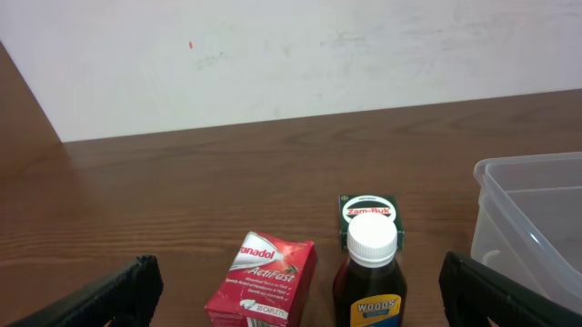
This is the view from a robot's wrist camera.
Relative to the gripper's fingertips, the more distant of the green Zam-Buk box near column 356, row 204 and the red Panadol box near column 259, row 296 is the green Zam-Buk box.
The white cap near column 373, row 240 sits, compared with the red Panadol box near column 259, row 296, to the right in the photo.
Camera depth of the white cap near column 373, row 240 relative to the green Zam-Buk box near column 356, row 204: closer.
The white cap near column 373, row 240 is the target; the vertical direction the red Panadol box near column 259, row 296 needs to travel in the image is up.
